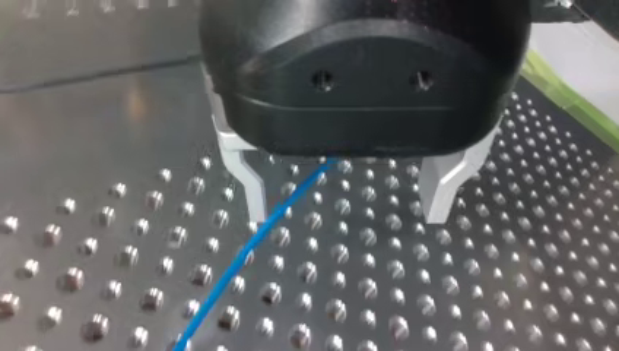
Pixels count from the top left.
Input: Can you estimate how far the surface at (x=473, y=331) is from the surface at (x=478, y=256) in cm? No need to be exact. Tell me briefly.
Output: Roughly 4 cm.
Input: Is the surface at (x=82, y=144) in excess of 40 cm from the lens? True or false?
Output: False.
Input: Compute the depth of the surface at (x=478, y=256) in camera coordinates. (in cm) No need to be exact. Tell me briefly.
Output: Looks like 23 cm.
Input: Give me the range from the camera to the surface at (x=473, y=331). (in cm) No need to be exact. Tell me briefly.
Output: 20 cm.
